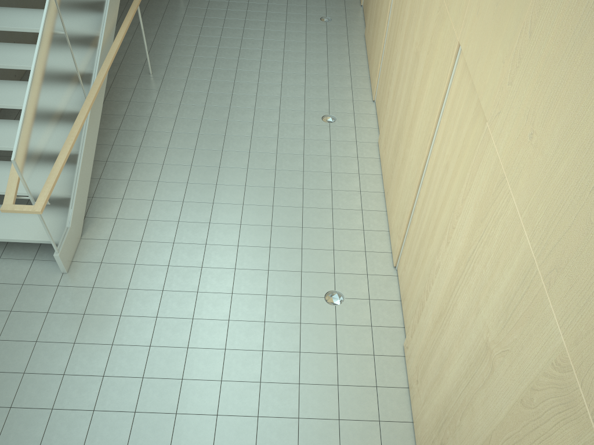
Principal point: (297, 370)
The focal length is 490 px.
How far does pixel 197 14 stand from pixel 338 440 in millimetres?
7637

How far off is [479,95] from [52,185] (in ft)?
10.8

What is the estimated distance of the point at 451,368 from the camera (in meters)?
3.08

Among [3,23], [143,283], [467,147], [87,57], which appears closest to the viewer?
[467,147]

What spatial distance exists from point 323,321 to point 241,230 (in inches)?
56.3

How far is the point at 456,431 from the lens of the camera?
2.95 metres

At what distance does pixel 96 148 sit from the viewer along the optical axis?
5777 mm

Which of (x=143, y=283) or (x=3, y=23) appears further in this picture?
(x=3, y=23)

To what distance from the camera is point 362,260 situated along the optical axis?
16.2 ft

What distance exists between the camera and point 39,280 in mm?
4604

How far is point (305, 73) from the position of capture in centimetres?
696

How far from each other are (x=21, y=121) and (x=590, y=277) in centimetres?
412

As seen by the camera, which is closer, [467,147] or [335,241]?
[467,147]

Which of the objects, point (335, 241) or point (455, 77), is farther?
point (335, 241)

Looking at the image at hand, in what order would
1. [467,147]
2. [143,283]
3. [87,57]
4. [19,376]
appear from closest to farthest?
1. [467,147]
2. [19,376]
3. [143,283]
4. [87,57]

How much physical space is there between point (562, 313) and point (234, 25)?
26.4 ft

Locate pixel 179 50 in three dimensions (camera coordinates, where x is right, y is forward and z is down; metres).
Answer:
(-1.71, 7.17, -4.65)

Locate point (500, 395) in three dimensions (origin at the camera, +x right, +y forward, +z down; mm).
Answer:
(977, 2367, 123)

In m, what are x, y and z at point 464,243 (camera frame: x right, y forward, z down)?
(1.00, 2.93, -0.75)

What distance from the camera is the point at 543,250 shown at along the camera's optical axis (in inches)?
79.4

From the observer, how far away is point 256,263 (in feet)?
15.9

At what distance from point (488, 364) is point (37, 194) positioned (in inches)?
150

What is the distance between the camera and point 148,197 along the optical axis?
17.5 ft
